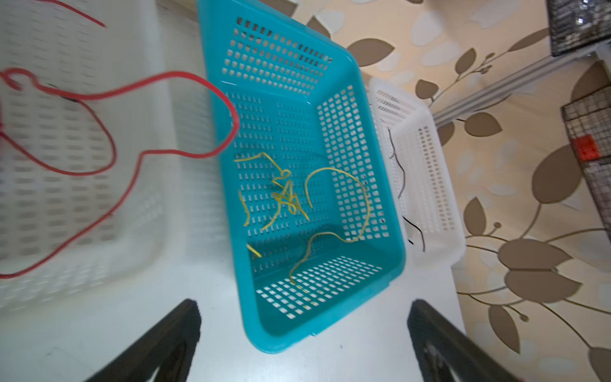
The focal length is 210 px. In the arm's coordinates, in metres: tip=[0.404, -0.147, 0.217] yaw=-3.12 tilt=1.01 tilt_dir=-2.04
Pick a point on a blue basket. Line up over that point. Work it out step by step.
Blue basket: pixel (289, 78)
Spot straight below the gripper: (195, 294)
Gap right in the picture ≈ 0.081 m
Gap up in the picture ≈ 0.309 m
Picture right, in the arm's axes = (cos(yaw), sin(yaw)) = (cos(-3.12), sin(-3.12)) = (-1.000, -0.022)
Picture up, in the arm's axes = (-sin(yaw), cos(yaw)) = (0.022, -1.000)
Move = gap right · picture right + gap up · picture up = 0.081 · (-1.000, -0.022) + 0.309 · (0.022, -1.000) = (-0.074, -0.311) m
New position = tip + move = (0.404, -0.147) + (-0.074, -0.311) = (0.330, -0.458) m
Length of the move = √((-0.074)² + (-0.311)²) = 0.320 m
Already lined up (within 0.02 m)? 0.320 ≥ 0.02, so no
